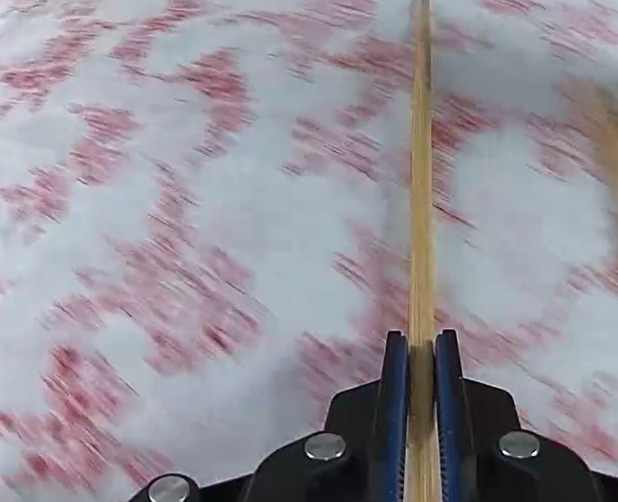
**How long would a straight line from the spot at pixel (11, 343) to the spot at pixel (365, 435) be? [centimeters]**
11.1

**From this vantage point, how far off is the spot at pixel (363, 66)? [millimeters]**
195

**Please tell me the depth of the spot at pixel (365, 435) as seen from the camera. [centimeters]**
8.5

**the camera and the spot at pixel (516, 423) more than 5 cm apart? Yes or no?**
Yes

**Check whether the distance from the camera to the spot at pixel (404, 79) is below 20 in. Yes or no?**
Yes

